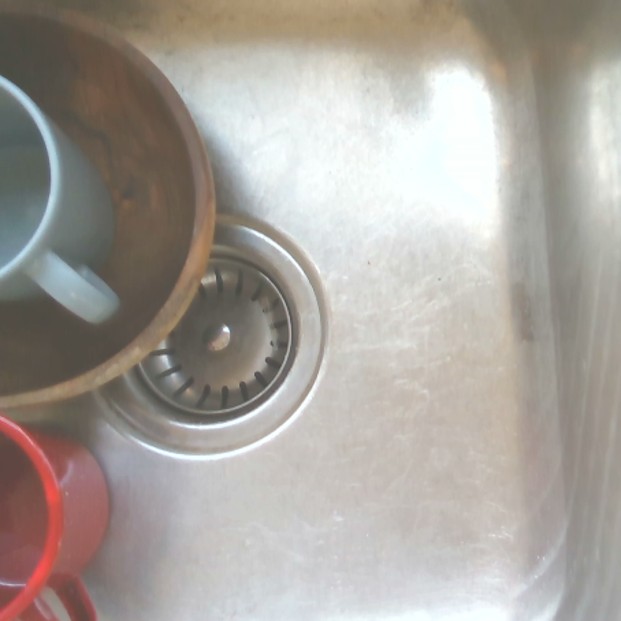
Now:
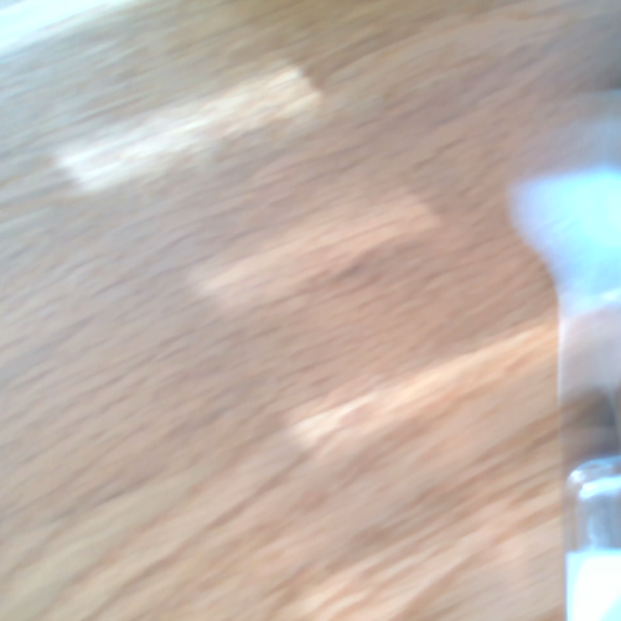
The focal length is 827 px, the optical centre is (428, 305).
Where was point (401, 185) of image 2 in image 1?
out of view
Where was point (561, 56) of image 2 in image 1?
out of view
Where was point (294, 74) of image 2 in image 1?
out of view
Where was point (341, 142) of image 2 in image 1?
out of view
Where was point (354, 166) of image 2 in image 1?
out of view
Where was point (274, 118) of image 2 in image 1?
out of view
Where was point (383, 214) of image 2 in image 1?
out of view
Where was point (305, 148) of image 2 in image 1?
out of view
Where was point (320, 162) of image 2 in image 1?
out of view
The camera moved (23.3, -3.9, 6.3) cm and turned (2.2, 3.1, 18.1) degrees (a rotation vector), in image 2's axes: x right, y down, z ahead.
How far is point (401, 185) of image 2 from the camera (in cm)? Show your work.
Match in image 1: out of view, so can't triangulate
Depth ~ 35.1 cm
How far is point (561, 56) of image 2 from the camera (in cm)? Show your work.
Match in image 1: out of view, so can't triangulate
Depth ~ 35.9 cm
